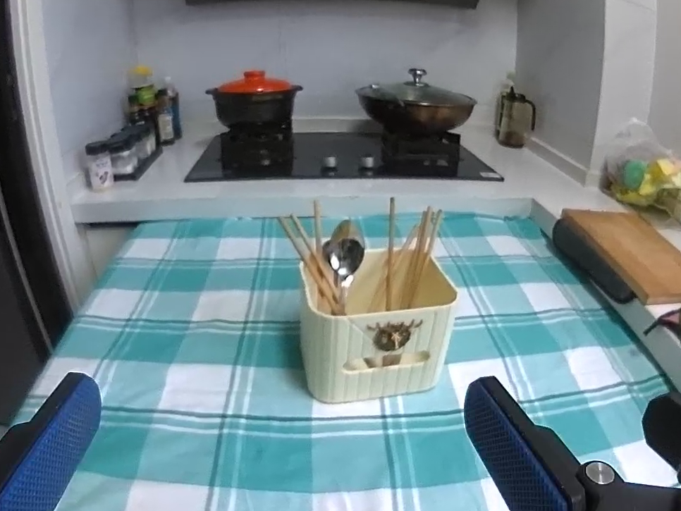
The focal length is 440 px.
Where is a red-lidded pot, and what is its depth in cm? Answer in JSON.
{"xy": [257, 98], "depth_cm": 98.3}
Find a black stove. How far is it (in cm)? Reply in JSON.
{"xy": [273, 151], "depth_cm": 105.4}
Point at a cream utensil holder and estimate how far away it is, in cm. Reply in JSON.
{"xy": [363, 355], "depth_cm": 42.8}
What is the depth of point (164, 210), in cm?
87.6
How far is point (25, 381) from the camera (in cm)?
106.0
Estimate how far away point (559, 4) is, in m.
0.868
